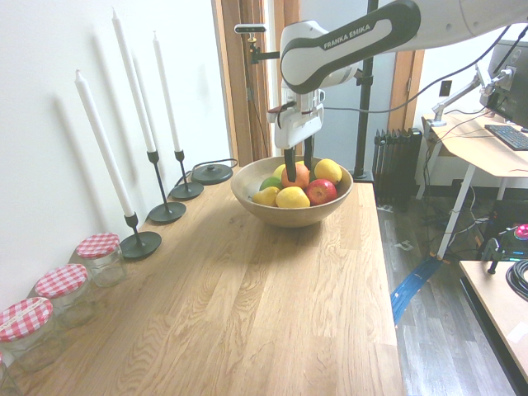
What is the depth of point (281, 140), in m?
0.720
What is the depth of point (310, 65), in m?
0.575
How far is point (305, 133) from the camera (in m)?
0.788
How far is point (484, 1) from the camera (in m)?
0.434
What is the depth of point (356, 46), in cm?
52.4
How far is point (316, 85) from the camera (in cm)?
59.7
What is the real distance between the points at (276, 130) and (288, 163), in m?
0.101
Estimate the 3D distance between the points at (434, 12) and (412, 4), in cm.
3.3
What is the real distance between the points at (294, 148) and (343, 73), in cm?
19.9
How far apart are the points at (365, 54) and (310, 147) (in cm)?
34.2
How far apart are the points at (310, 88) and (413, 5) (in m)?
0.202
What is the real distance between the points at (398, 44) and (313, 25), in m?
0.229
